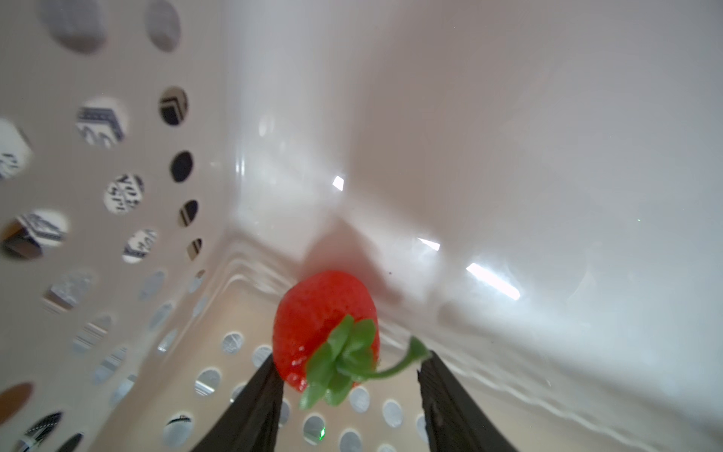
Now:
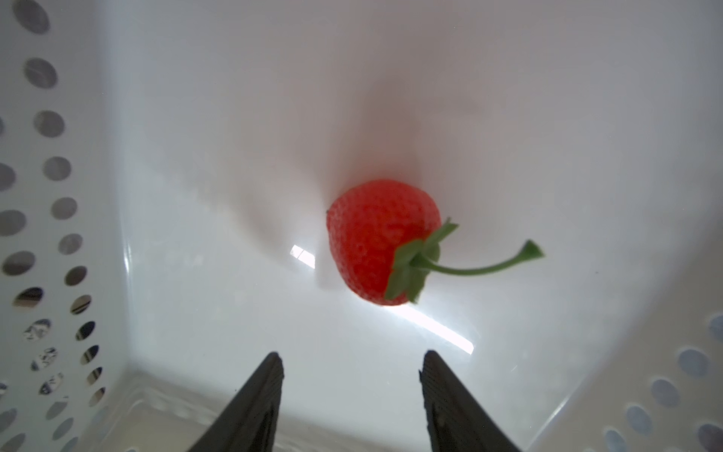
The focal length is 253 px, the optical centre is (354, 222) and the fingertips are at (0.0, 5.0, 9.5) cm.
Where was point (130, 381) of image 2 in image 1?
[230, 245]
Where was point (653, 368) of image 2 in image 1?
out of view
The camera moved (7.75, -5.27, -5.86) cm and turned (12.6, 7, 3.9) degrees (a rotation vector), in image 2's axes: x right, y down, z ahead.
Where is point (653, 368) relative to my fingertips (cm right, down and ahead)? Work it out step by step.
In image 1: out of view, so can't triangulate
Depth ≈ 10.4 cm
Right of the camera ≈ 12.4 cm
Down from the camera ≈ 5.6 cm
Offset = (right, down, depth) - fingertips = (12.4, 5.6, 10.4) - (0.0, 5.0, 9.5) = (12.4, 0.6, 0.9) cm
Between the fingers? no
